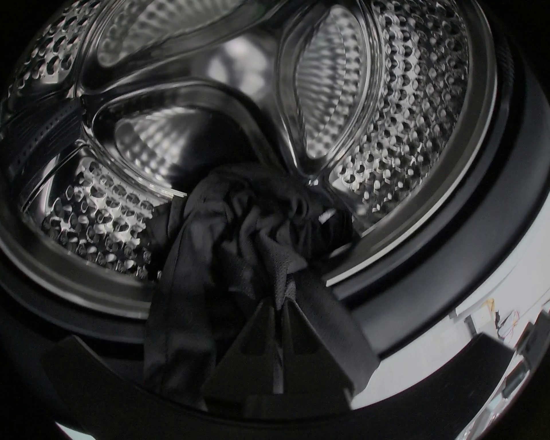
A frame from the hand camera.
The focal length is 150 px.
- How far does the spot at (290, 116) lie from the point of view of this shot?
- 0.199 m.
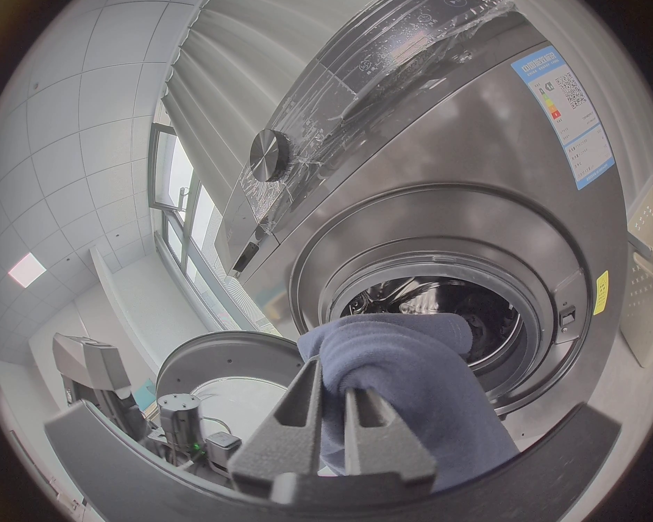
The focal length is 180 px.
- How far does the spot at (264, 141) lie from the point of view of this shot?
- 0.171 m.
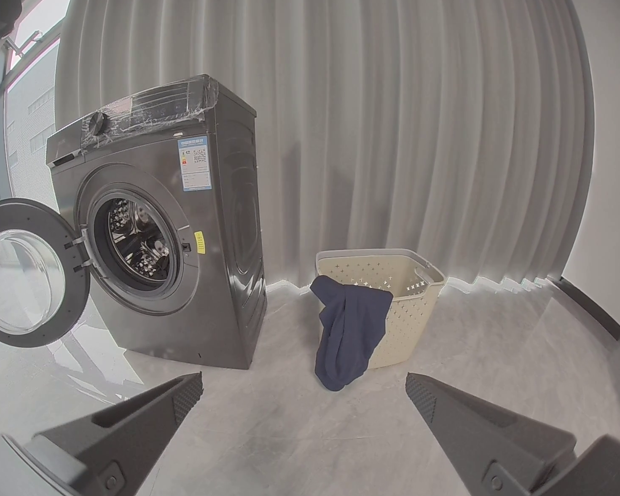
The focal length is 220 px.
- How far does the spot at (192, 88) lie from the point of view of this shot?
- 0.341 m.
